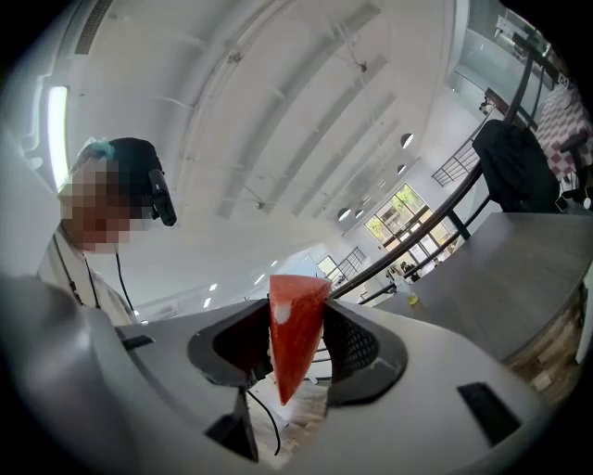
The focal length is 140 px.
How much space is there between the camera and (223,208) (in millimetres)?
3057

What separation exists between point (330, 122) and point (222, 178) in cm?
276.8

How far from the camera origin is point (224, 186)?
2.626 metres

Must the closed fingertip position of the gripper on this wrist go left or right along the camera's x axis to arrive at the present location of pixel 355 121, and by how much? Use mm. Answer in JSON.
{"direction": "right", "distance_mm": 1642}

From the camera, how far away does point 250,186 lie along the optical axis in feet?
10.323

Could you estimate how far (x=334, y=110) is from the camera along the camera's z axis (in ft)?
8.755

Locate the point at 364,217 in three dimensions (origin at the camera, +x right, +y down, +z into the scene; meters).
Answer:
(3.934, -0.976, 7.702)

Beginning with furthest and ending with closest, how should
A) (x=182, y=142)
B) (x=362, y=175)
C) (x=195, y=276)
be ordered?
(x=362, y=175), (x=195, y=276), (x=182, y=142)

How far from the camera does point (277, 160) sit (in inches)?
120.73

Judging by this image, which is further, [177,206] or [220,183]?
[220,183]

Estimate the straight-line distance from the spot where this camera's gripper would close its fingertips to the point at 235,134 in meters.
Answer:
2.736

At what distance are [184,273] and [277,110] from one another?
3.273 metres

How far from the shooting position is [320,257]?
6.667m

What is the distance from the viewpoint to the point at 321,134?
9.785 ft

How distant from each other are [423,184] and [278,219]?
7.078 meters

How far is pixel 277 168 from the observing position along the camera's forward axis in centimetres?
328.3

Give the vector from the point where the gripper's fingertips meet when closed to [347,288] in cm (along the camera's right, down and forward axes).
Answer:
(46.6, 44.1, 107.6)

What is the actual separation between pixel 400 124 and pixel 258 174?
5.751 m

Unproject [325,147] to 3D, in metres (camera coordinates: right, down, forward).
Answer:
(0.800, -2.442, 3.529)

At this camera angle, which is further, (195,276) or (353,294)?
(353,294)

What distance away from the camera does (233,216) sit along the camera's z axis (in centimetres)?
342.7

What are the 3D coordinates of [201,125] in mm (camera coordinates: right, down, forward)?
(-1212, -1378, 1311)

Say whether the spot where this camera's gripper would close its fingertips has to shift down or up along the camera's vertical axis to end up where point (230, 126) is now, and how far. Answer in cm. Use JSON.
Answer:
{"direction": "up", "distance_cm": 177.0}

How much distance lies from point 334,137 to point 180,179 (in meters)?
3.784

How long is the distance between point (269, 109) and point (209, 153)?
126.3 centimetres

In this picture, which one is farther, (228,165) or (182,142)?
(228,165)

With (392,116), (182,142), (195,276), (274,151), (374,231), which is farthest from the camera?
(374,231)
